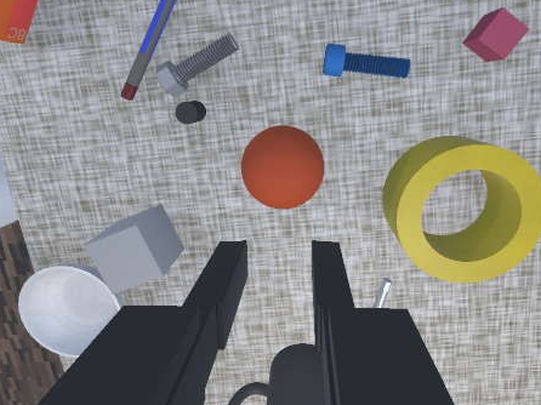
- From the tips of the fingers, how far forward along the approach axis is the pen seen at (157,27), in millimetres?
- Roughly 155 millimetres.
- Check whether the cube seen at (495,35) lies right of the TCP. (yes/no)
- Yes
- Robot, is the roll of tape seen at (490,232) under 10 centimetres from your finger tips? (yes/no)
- No
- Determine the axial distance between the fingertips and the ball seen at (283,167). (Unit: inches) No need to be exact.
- Close to 4 inches.
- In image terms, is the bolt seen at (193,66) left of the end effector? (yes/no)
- Yes
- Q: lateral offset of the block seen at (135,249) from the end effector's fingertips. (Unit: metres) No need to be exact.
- Approximately 0.13 metres to the left.
